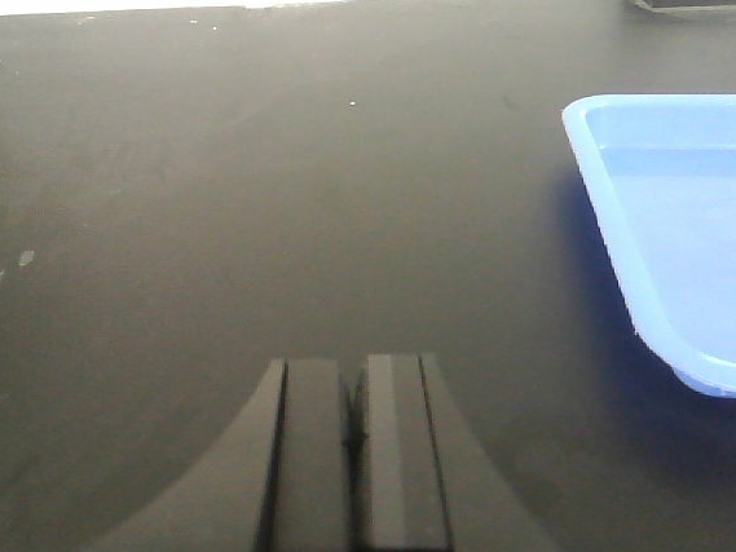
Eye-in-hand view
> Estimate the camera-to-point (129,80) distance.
About 22.4 inches
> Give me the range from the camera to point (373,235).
About 14.6 inches
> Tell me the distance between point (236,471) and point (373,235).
About 11.5 inches
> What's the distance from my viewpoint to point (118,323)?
About 12.5 inches
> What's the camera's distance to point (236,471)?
About 3.2 inches
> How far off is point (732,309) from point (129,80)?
About 19.9 inches
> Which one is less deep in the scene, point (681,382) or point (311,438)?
Point (311,438)
